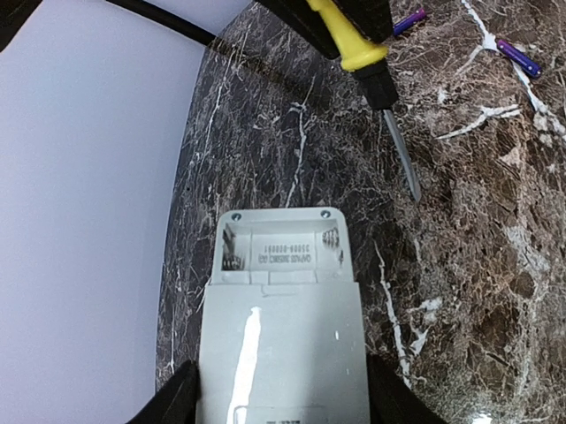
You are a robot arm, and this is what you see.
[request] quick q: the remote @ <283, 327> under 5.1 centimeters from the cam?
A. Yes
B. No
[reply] B
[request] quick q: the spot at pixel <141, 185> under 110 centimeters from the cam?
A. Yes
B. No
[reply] A
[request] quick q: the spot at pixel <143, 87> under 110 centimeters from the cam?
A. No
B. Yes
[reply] B
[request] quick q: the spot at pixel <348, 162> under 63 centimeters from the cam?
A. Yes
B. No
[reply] A
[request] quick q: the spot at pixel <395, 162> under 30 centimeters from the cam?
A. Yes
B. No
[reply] A
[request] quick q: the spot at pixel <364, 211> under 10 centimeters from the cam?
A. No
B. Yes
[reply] A
